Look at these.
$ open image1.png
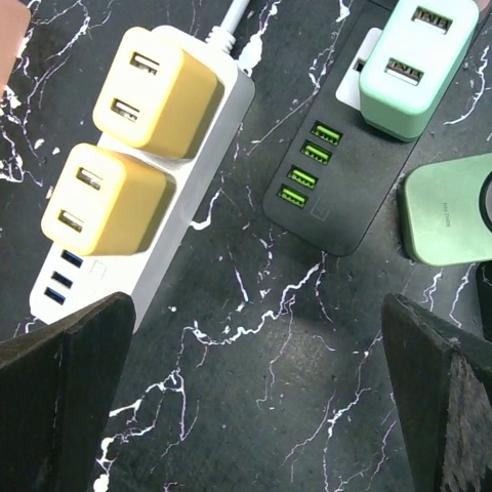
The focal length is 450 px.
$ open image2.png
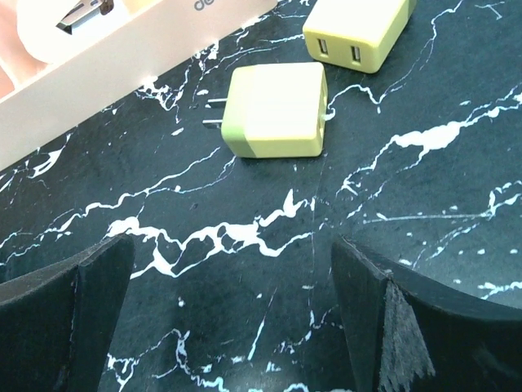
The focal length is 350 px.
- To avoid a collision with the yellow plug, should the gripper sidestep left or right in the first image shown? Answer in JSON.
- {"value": "right"}
